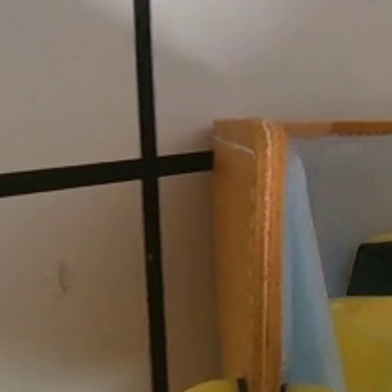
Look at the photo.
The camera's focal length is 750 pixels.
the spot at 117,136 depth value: 13.9 cm.
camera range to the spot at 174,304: 15.0 cm.
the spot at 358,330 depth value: 10.5 cm.
